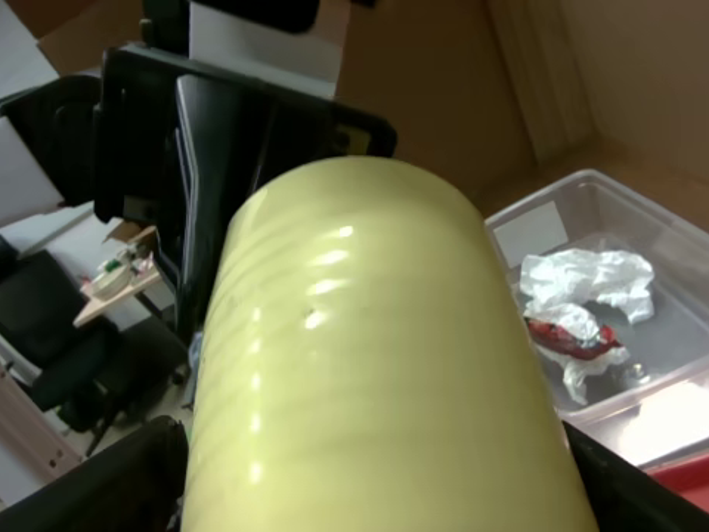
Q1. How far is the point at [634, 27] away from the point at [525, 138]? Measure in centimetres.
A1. 29.3 cm

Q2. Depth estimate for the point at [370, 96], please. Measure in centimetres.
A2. 80.8 cm

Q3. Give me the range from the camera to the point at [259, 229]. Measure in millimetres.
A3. 100 mm

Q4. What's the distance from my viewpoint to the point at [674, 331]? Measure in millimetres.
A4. 452 mm

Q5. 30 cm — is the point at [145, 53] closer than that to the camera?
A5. Yep

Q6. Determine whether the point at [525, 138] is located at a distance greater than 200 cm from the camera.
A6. Nope

